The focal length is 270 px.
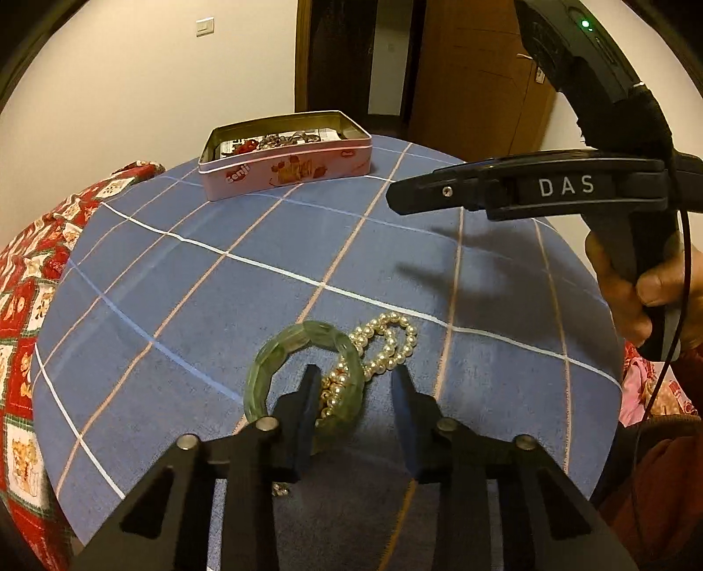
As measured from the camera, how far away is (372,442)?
116mm

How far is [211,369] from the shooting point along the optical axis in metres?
0.135

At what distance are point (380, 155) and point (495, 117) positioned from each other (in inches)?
40.23

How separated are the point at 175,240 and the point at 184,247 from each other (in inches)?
0.70

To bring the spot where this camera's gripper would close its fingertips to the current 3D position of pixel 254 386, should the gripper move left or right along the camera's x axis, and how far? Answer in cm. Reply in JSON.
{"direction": "left", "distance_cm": 4.9}

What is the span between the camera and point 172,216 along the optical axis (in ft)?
0.758

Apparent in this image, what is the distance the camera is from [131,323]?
14.6cm

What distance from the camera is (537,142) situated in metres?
0.771

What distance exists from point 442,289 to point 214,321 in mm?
155

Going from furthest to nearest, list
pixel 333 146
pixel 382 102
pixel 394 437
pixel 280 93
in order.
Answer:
pixel 382 102 > pixel 280 93 > pixel 333 146 > pixel 394 437

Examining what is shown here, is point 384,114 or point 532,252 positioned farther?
point 384,114

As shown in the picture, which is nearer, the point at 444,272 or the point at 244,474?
the point at 244,474

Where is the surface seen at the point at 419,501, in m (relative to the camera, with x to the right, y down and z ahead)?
(0.030, 0.091, 0.096)

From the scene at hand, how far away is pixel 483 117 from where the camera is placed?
3.083 ft

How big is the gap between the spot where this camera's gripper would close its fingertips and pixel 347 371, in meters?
0.004

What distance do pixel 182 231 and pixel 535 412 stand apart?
0.315 m

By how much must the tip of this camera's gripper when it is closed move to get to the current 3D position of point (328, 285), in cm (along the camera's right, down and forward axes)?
(-1.7, -4.6, 5.0)

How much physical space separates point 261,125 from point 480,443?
0.436m

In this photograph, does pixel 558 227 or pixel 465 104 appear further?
pixel 465 104

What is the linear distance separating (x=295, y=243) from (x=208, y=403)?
13.5 cm

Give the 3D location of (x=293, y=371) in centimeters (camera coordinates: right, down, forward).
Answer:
(-3.3, 3.7, 13.9)

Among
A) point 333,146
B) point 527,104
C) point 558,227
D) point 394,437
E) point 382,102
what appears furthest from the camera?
point 382,102

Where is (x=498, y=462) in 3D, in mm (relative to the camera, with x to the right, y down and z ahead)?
(42, 46, 60)

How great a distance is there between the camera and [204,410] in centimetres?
11.9

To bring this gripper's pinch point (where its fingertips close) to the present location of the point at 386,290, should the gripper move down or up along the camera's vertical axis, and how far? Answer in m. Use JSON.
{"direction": "up", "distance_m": 0.042}

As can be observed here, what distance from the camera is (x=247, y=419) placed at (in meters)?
0.117

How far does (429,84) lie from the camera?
1.189 metres
